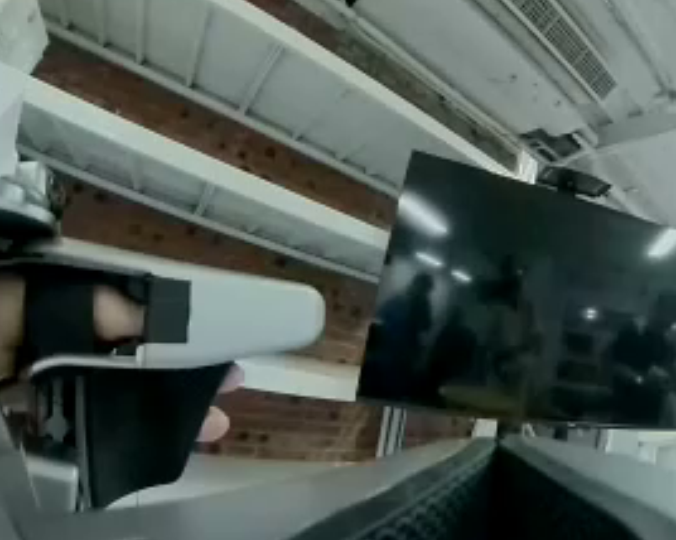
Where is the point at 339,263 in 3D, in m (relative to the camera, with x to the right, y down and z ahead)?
(0.004, -0.027, 1.688)

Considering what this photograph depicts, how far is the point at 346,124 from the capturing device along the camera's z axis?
1.378 m

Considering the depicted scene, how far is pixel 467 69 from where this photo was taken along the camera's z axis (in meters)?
1.745

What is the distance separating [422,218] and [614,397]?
0.797 metres

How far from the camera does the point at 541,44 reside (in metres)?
1.453

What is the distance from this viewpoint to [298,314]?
0.127 m

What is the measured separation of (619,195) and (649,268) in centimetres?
176.1

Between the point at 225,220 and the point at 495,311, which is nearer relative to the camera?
the point at 495,311

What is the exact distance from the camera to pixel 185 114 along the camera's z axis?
1480 millimetres

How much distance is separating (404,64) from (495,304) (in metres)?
1.437

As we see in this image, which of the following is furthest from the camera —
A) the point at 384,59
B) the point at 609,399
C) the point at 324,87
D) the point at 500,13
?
the point at 384,59

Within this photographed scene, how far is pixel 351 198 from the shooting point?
68.95 inches

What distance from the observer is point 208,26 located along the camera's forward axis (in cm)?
105.6

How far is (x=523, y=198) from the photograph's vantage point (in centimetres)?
99.8

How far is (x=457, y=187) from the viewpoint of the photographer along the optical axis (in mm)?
1022

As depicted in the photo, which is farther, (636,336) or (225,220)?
(225,220)

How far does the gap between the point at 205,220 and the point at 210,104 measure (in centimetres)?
44.3

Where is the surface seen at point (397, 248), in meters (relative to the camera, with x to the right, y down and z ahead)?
(0.154, -0.057, 1.017)

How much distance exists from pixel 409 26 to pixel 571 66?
81.3 cm

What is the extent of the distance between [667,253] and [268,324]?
4.385ft

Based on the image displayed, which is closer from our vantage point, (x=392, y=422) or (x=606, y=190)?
(x=606, y=190)

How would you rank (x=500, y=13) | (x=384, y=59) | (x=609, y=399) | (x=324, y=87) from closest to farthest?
(x=609, y=399)
(x=324, y=87)
(x=500, y=13)
(x=384, y=59)

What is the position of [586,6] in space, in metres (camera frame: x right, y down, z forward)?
(1.102, -1.339, 1.354)
